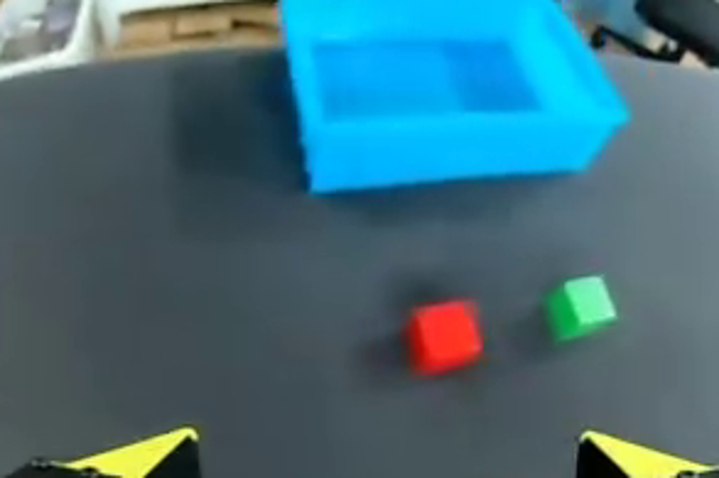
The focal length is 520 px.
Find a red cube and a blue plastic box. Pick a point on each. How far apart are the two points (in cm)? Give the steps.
Red cube: pixel (445, 329), depth ≈ 28.4 cm
Blue plastic box: pixel (428, 77), depth ≈ 41.6 cm
Difference in the image plane ≈ 18.8 cm
Depth difference = 41.6 - 28.4 = 13.2 cm
Total distance = √(difference in the image plane² + depth difference²) = √(18.8² + 13.2²) = 23.0 cm
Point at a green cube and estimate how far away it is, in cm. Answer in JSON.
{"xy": [580, 310], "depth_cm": 30.5}
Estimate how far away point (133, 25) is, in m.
1.341
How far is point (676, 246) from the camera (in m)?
0.385
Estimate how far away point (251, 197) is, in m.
0.334
